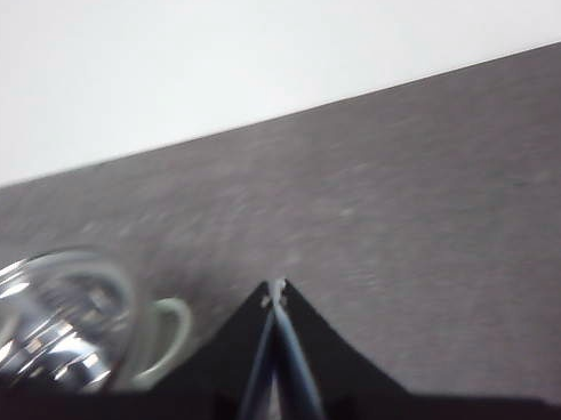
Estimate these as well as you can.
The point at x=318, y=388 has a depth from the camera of 8.1 cm.
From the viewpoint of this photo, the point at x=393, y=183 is 61.1 cm away.
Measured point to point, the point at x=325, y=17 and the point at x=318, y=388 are 72.6 cm apart.
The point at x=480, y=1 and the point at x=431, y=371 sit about 52.4 cm from each other.
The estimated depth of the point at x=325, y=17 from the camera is 73.7 cm.
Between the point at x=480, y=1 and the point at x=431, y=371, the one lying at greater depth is the point at x=480, y=1.
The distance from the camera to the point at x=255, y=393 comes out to 9.6 cm.
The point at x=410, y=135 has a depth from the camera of 67.1 cm.
